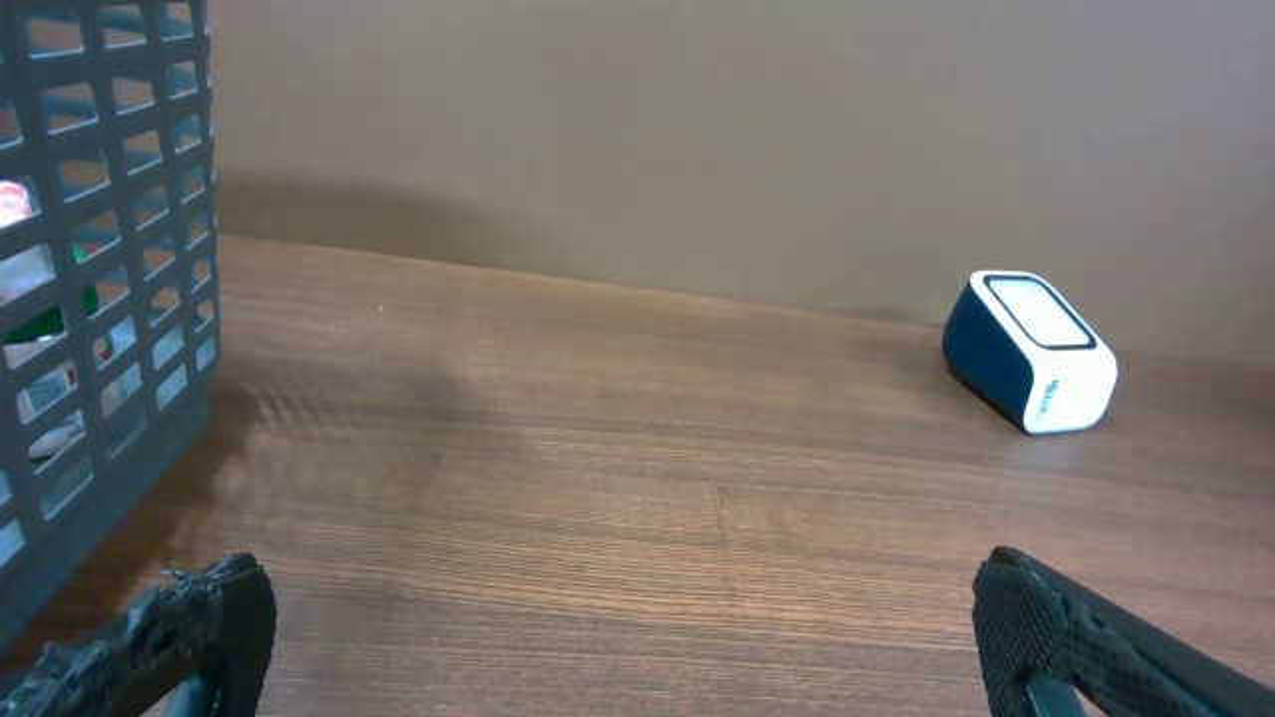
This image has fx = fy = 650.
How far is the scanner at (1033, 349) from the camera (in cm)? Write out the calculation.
True size ≈ 9.8 cm
Opposite edges: (990, 405), (1068, 305)
Size in pixels = √((1068 - 990)² + (405 - 305)²) = 127 px
Distance from the camera = focal length × true size / size in pixels = 650 × 9.8 / 127 = 50.2 cm
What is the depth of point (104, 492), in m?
0.281
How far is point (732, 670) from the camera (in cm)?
27.5
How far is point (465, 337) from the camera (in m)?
0.485
